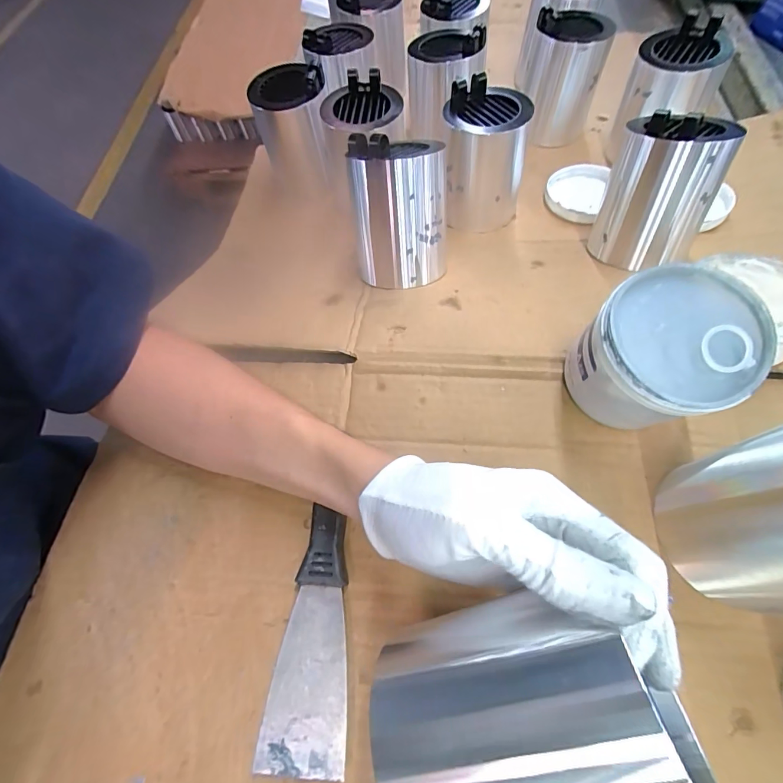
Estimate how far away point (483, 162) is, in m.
0.380
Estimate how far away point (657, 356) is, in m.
0.211
